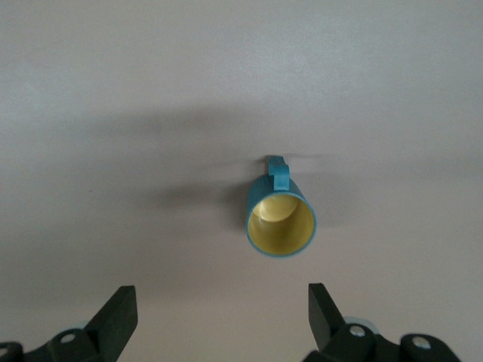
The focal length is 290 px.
The side offset from the fingertips to the cup located at [281, 219] works out to sixty-eight millimetres right.
The estimated depth of the cup located at [281, 219] from the camera is four hundred twenty-six millimetres.
